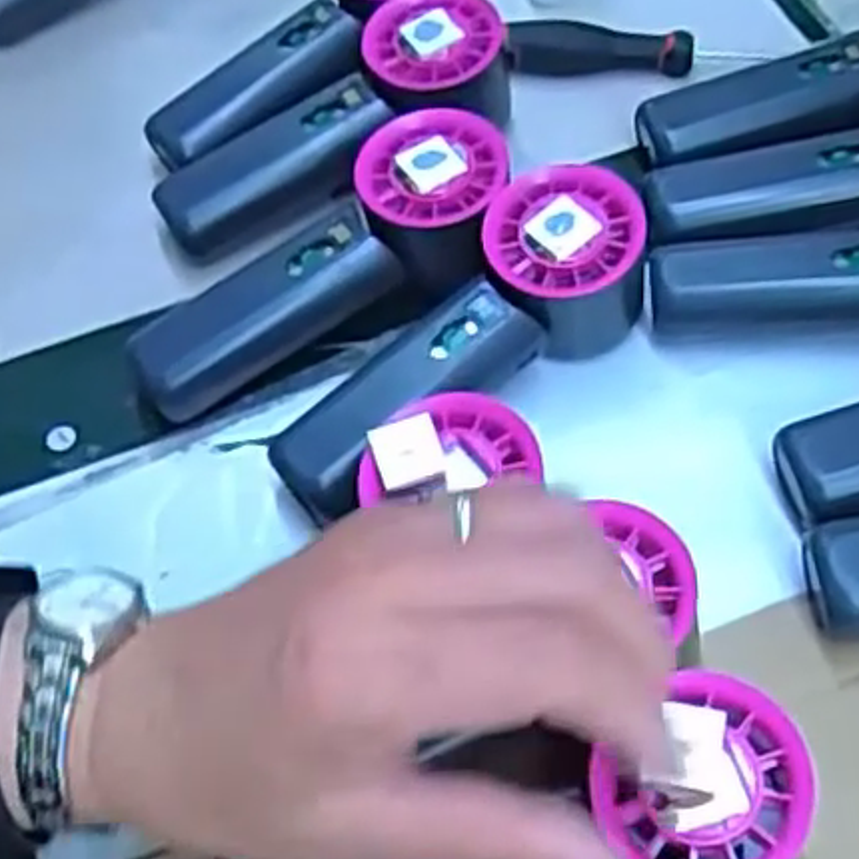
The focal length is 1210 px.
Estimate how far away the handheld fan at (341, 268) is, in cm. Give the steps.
Endpoints: (161, 422), (502, 134)
True size ≈ 16.6 cm
Apparent size = √((502 − 161)² + (422 − 134)²) = 446 px
Distance = focal length × true size / apparent size = 1210 × 16.6 / 446 = 45.0 cm
